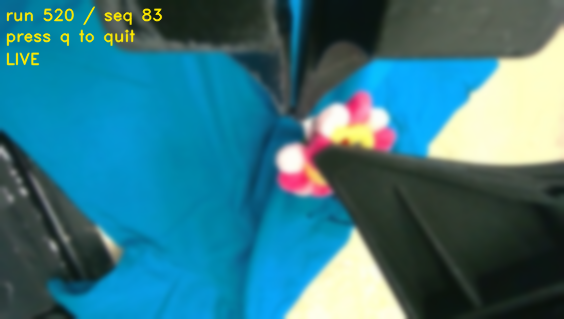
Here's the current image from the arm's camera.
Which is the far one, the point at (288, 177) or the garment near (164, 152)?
Probably the garment near (164, 152).
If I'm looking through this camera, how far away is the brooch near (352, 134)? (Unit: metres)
It's about 0.134 meters away.
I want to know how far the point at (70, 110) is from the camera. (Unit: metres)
Roughly 0.190 meters.
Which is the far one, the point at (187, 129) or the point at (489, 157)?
The point at (489, 157) is the farther one.
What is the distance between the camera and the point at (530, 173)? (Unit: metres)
The depth is 0.105 meters.
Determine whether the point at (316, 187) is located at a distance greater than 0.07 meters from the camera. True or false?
true
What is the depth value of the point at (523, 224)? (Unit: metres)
Depth: 0.090 meters.
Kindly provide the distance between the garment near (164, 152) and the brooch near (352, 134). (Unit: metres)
0.149 meters
